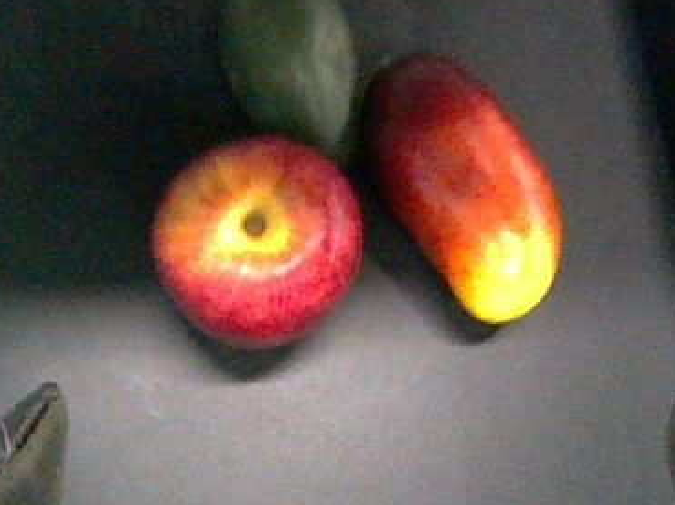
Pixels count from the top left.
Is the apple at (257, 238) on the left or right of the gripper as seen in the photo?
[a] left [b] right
a
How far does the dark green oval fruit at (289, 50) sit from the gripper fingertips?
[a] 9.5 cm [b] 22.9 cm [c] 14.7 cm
b
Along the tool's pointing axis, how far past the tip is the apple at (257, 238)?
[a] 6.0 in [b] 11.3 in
a
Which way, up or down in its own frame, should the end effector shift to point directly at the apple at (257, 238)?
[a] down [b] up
a
